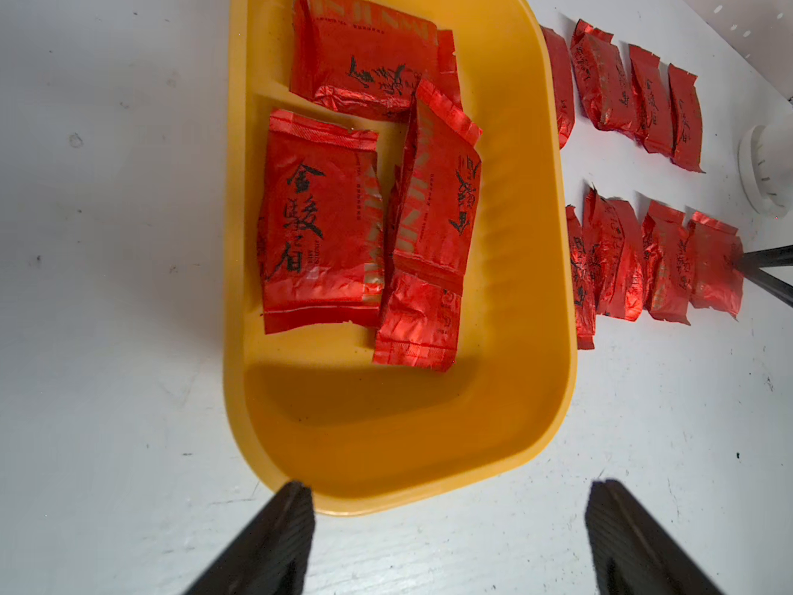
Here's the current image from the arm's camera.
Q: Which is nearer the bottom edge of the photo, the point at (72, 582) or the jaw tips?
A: the point at (72, 582)
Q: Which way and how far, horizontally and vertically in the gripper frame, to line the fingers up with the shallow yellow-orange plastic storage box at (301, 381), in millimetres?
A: left by 74 mm, down by 48 mm
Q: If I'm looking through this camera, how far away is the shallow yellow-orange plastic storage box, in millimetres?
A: 198 mm
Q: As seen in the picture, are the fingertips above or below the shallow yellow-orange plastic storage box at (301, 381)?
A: below
